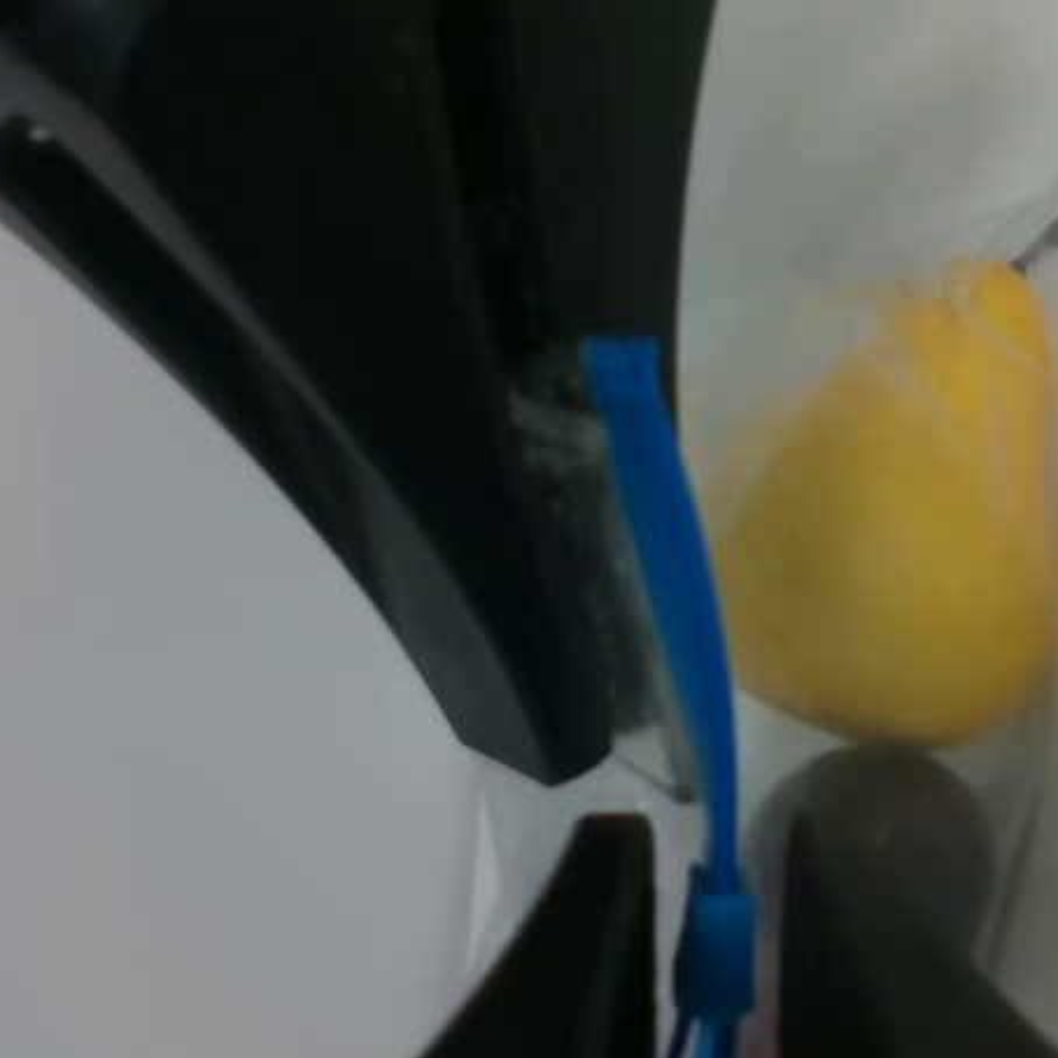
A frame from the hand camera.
Of the yellow fruit and the blue slider, nearest the camera position is the blue slider.
To grasp the yellow fruit, the gripper must open about 50 mm.
The distance between the lens and the zip strip is 112 mm.
